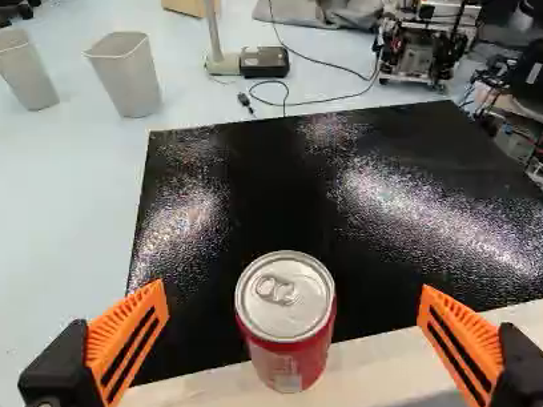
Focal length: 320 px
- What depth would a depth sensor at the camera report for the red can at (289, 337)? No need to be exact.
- Its depth is about 16 centimeters.
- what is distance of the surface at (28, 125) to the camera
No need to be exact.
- 200 centimeters, roughly.
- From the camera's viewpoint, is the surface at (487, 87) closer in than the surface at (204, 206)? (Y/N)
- N
